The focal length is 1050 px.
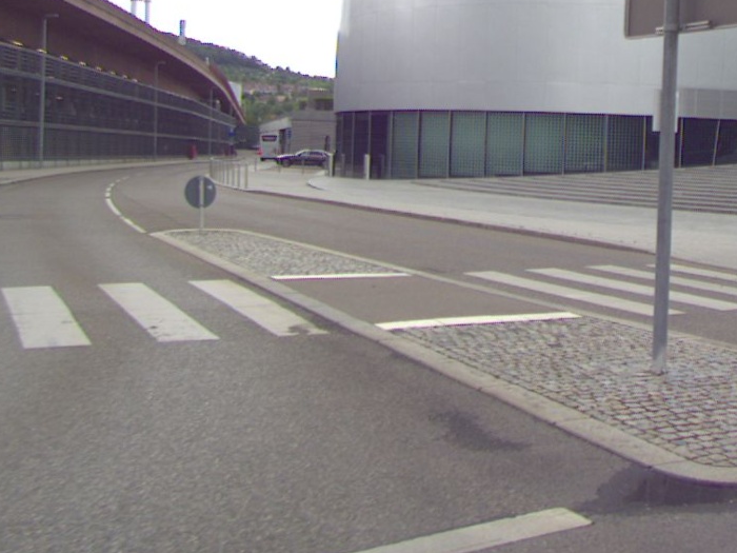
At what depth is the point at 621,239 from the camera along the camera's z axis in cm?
1749

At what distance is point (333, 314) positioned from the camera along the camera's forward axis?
10.1m

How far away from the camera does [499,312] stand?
33.3 feet

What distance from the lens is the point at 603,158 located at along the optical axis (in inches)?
2147

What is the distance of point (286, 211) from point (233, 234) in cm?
605

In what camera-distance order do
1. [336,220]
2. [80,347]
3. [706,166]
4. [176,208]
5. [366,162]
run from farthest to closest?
[366,162]
[706,166]
[176,208]
[336,220]
[80,347]

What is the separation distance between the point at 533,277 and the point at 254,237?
6.61 metres

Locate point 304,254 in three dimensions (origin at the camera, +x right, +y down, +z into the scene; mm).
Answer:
(-888, -324, 15712)

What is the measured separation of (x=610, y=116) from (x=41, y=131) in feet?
103

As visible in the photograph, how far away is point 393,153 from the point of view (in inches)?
2409

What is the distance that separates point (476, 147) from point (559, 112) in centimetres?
505

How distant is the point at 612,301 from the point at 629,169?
43.0 meters

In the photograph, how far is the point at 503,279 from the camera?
13.2m

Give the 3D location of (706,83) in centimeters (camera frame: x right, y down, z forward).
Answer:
(1824, -992, 5390)

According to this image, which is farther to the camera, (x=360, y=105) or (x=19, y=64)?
(x=360, y=105)

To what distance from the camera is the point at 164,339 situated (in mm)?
8783

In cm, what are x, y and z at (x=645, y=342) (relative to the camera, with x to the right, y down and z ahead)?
(233, 54, 857)

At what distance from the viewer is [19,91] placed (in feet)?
191

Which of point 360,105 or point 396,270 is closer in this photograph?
point 396,270

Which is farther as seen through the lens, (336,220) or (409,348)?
(336,220)

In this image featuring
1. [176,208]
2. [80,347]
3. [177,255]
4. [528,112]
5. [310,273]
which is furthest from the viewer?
[528,112]

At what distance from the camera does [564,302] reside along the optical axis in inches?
430

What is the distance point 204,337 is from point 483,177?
4634cm
